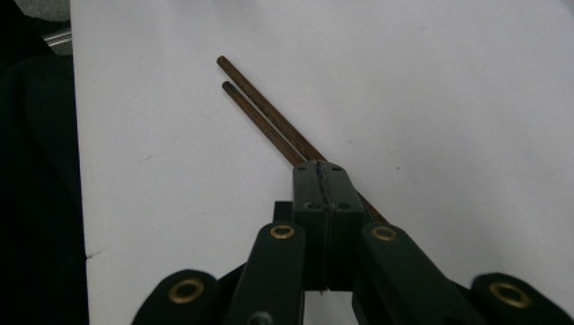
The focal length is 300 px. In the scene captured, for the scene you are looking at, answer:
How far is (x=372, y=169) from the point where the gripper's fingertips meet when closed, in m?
0.027

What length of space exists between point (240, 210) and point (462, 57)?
0.393 ft

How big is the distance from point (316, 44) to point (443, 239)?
0.102 metres

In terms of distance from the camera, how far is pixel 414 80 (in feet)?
0.430

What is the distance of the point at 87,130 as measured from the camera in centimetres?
13.8

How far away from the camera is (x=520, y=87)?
12.5 centimetres

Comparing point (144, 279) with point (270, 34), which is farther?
point (270, 34)

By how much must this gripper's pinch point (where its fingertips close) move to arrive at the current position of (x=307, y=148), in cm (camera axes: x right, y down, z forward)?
(0.0, -1.2, 1.0)

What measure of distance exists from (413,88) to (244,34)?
86mm

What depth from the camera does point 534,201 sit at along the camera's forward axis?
0.358 ft

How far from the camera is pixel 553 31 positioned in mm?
133

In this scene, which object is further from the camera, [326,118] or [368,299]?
[326,118]

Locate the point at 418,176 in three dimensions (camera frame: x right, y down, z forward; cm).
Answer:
(5.2, 0.6, 11.6)

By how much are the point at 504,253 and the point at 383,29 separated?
0.109 metres

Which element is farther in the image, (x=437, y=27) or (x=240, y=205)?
(x=437, y=27)

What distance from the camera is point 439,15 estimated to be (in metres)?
0.142

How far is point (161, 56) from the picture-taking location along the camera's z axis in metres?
0.149

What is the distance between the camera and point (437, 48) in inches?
5.34

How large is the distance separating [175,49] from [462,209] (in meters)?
0.150

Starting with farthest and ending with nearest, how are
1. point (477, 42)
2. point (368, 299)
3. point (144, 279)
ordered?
point (477, 42) > point (144, 279) > point (368, 299)

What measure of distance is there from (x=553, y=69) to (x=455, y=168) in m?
0.065

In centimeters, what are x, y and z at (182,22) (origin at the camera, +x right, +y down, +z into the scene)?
(-5.6, -7.5, 15.6)

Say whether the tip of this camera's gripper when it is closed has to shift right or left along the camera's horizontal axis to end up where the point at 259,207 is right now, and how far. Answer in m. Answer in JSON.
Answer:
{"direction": "left", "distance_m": 0.020}

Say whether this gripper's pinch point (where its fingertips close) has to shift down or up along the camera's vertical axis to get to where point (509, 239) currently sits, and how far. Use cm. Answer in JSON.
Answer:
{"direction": "down", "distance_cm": 2.1}

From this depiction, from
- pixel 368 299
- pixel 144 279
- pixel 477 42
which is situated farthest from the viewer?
pixel 477 42

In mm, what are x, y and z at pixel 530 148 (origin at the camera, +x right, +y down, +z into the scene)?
(97, -6, 116)

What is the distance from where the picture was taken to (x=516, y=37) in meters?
0.134
